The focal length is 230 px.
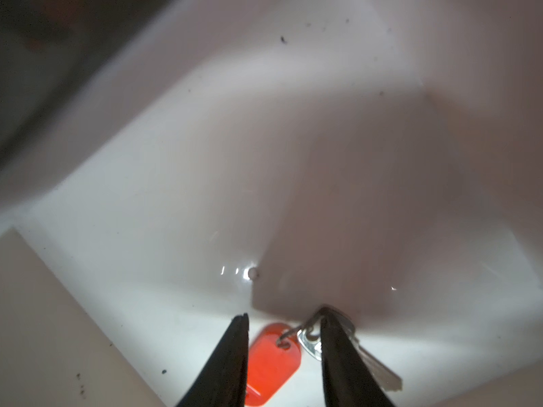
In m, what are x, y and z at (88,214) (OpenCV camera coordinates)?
(-0.087, 0.005, 0.113)

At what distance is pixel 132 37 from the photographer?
9.1 cm

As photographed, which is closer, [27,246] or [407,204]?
[407,204]

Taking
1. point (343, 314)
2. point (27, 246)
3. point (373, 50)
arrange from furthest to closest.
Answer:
point (27, 246)
point (343, 314)
point (373, 50)

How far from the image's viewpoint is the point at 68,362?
11.2cm

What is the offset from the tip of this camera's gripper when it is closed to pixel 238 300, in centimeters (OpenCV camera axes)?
(-2.0, -0.6, 1.3)

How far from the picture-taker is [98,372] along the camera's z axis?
119mm

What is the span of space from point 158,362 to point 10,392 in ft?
0.175

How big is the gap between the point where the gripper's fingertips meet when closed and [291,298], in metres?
0.013

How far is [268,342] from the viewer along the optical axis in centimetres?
10.9

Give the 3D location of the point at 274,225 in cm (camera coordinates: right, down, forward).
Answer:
(0.1, 0.9, 9.8)

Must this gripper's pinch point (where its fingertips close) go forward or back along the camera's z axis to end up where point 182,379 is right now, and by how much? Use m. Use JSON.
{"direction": "forward", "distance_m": 0.031}

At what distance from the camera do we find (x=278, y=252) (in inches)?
3.95

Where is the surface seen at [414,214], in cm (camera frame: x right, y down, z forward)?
(5.6, 0.4, 8.7)

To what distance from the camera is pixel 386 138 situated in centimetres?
8.3

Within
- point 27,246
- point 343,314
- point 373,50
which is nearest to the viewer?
point 373,50

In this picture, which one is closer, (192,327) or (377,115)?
(377,115)

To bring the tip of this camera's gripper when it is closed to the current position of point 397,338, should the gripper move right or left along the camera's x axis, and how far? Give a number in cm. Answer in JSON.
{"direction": "right", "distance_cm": 5.1}

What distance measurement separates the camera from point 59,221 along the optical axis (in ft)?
0.384

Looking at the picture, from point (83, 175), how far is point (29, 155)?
29mm

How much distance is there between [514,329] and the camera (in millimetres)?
89

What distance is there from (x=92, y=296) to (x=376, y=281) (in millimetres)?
141

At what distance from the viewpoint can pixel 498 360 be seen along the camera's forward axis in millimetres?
93

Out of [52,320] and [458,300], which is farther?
[52,320]

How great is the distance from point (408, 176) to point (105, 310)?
0.518 ft
